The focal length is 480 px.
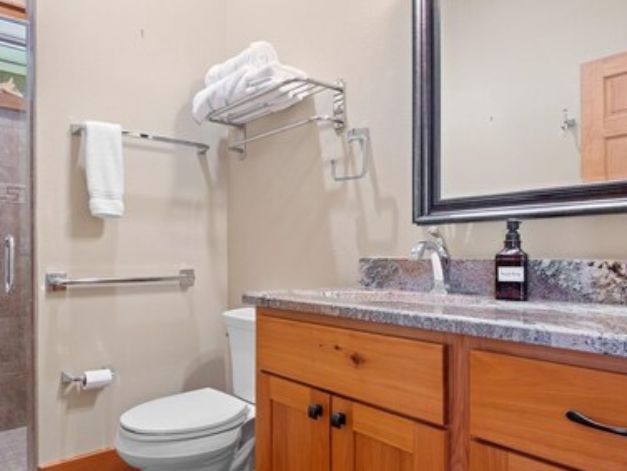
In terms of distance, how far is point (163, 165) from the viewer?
2.09m

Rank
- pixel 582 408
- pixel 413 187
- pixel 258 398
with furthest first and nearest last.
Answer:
1. pixel 413 187
2. pixel 258 398
3. pixel 582 408

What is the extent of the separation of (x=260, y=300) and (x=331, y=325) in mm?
252

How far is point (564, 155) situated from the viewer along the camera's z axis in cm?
133

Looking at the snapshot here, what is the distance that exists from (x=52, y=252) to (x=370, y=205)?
1.20m

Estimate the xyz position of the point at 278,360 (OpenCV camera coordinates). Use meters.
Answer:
(-0.09, 0.32, 1.22)

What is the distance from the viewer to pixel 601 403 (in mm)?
742

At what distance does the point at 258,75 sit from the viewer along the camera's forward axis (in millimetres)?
1781

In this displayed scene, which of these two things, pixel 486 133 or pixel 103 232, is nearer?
pixel 486 133

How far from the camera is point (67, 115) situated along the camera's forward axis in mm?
1778

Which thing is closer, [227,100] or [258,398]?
[258,398]

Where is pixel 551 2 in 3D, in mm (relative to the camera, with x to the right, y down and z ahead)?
(589, -592, 1394)

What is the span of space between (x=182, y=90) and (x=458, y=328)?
176cm

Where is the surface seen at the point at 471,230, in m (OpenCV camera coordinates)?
(0.44, -0.01, 1.49)

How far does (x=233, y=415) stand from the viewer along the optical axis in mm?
1580

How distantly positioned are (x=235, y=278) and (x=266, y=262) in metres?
0.24

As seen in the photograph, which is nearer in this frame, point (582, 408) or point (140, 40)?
point (582, 408)

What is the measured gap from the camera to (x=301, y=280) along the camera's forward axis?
6.44 feet

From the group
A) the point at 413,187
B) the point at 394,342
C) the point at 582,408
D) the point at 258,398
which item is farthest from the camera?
the point at 413,187

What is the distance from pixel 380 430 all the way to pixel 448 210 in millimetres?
754

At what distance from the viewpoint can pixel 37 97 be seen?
1705mm

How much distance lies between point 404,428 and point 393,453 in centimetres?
6

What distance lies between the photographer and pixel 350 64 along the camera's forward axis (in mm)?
1825
